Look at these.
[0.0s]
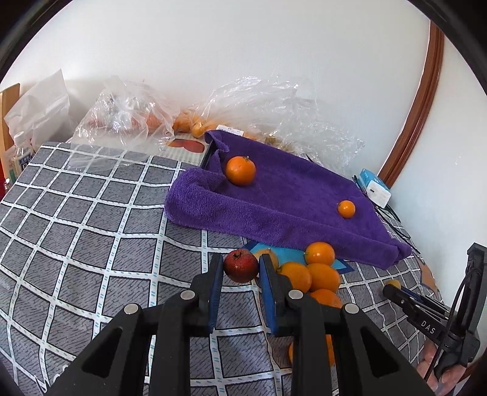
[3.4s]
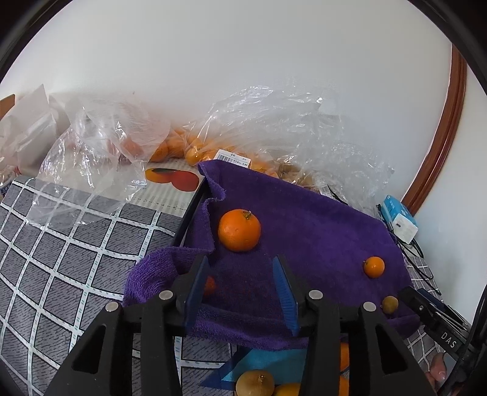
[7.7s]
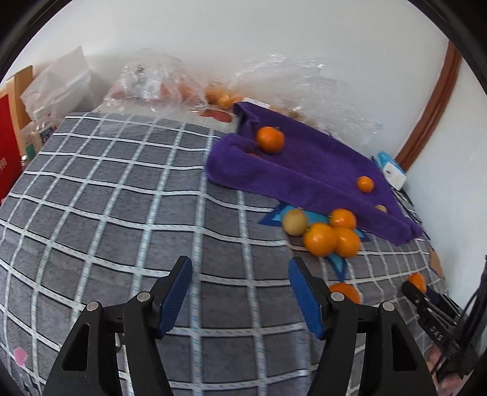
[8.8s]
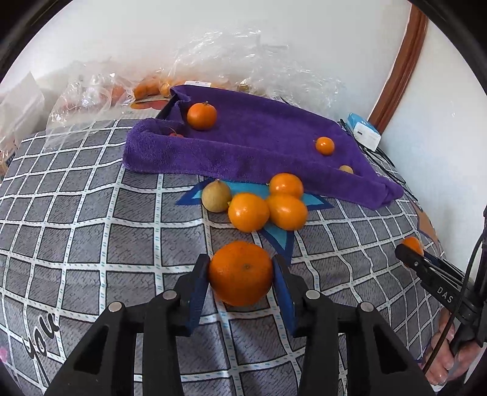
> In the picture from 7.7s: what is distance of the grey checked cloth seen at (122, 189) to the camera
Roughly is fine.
approx. 15 cm
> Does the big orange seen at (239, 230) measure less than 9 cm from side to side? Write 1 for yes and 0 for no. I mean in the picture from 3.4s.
1
